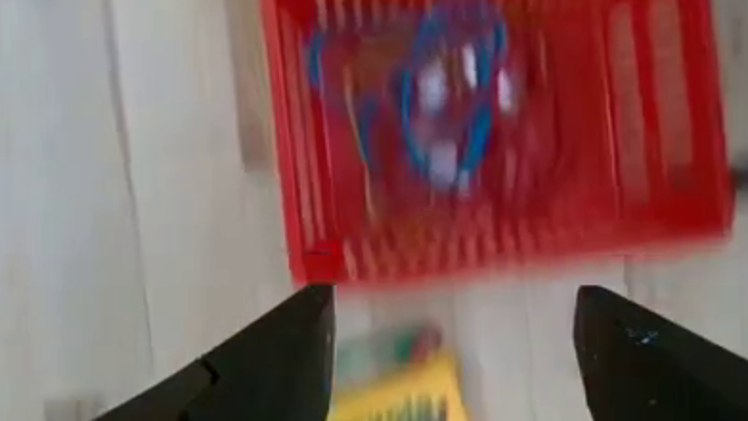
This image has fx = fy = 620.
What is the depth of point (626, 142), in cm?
25.7
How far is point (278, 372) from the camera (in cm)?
7.2
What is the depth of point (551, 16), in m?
0.26
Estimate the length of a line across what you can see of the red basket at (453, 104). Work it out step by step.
Real span ~ 15.2 cm
Opposite edges: (276, 125), (717, 75)
Span in the image = sqrt((717 - 276)**2 + (125 - 75)**2) = 444 px
